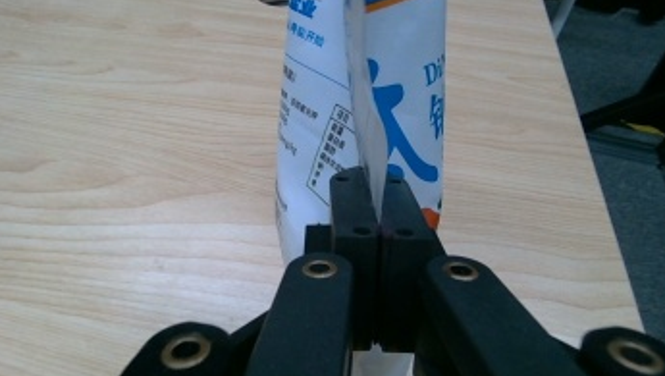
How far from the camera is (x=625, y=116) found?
3.506 ft

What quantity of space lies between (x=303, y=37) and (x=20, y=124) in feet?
0.80

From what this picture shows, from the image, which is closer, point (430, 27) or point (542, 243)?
point (430, 27)

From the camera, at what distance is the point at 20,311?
18.6cm

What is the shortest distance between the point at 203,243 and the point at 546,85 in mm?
267

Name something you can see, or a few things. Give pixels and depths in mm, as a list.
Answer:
- pouch [386,103]: 108 mm

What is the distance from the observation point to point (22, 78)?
0.980ft

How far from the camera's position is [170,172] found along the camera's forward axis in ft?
0.80

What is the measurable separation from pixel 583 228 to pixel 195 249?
206mm

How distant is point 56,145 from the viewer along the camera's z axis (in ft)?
0.84

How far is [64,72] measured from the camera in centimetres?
30.4

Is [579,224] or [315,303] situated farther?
[579,224]

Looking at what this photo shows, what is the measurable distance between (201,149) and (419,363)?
21.1 cm

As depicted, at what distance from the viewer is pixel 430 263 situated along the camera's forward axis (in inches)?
2.99

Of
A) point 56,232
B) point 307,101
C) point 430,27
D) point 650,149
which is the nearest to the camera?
point 430,27

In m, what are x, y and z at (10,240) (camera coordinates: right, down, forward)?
(-0.163, 0.026, 0.210)

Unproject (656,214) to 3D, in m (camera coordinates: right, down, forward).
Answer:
(0.806, 0.067, 1.038)

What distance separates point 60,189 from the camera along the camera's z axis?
0.23 metres
